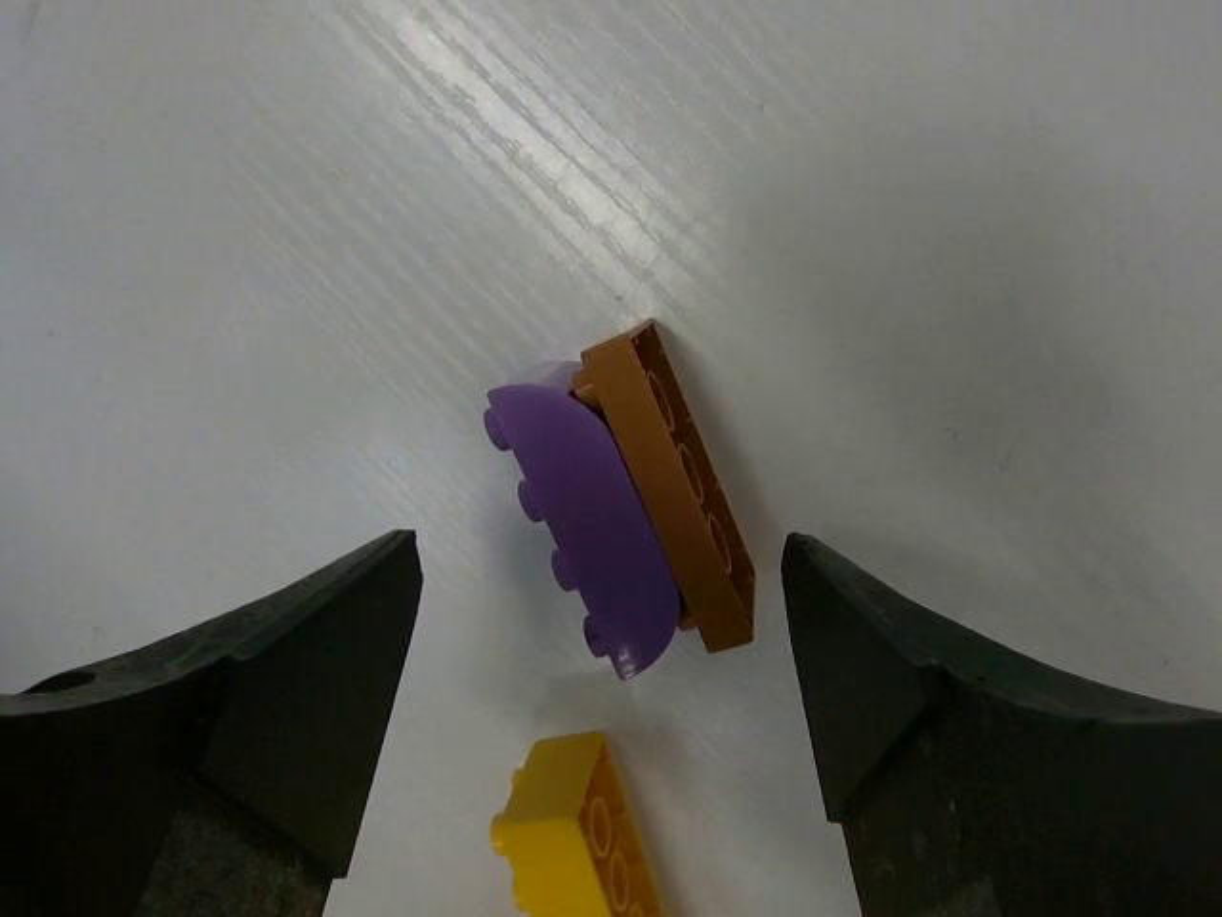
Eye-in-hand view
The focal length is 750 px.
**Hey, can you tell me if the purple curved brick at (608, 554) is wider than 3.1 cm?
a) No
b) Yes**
a) No

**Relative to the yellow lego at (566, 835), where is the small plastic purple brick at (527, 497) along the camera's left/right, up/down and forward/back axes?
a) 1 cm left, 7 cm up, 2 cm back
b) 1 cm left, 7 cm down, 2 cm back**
a) 1 cm left, 7 cm up, 2 cm back

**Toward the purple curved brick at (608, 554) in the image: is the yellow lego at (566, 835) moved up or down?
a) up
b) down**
a) up

